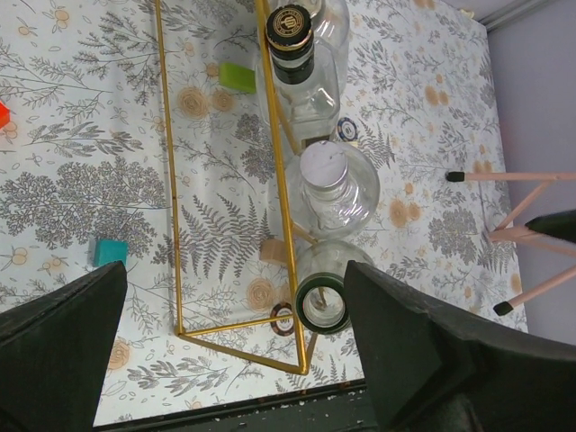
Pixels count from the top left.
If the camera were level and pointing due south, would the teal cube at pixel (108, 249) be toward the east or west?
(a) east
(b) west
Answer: (a)
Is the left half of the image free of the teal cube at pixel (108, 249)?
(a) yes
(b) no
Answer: (b)
